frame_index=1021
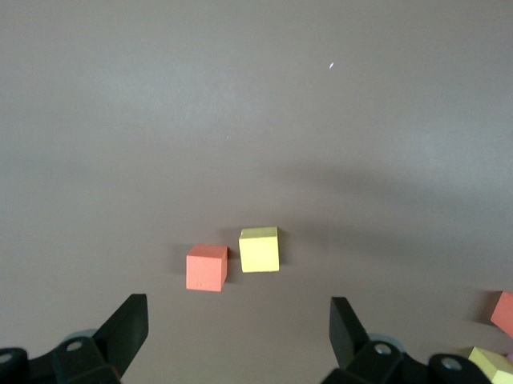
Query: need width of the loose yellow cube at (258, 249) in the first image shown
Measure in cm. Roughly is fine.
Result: My estimate is 6 centimetres.
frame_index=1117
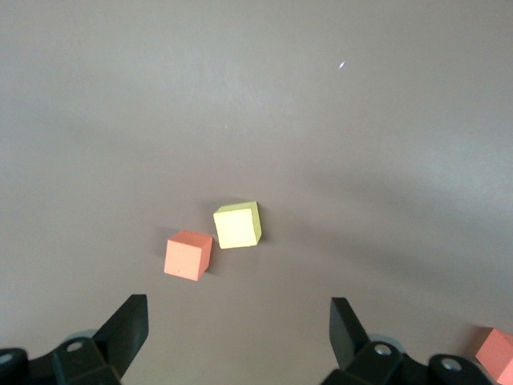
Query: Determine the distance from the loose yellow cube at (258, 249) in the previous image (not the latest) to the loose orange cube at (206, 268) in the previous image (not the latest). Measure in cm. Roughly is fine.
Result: Approximately 9 centimetres.
